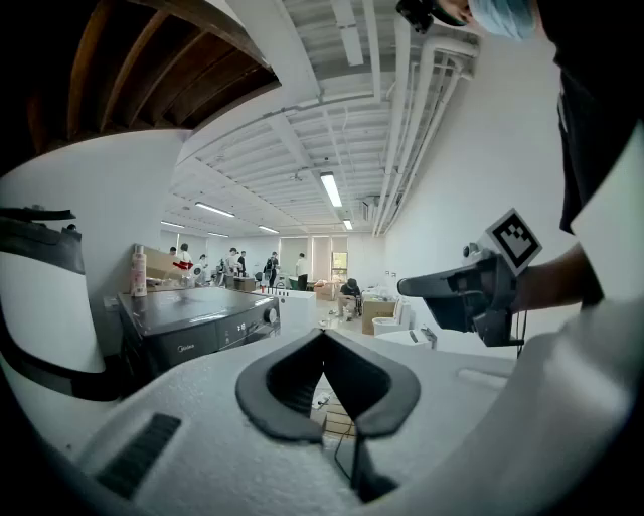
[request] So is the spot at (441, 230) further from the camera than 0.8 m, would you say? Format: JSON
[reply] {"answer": true}
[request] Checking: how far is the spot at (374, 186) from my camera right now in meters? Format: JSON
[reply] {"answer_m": 2.94}
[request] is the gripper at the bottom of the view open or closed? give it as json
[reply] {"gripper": "closed"}
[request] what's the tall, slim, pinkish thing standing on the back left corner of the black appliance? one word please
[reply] bottle
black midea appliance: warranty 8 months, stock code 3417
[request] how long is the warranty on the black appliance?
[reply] 8 months
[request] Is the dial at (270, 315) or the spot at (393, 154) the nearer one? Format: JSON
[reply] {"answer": "dial at (270, 315)"}
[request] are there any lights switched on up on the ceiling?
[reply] yes, there are several
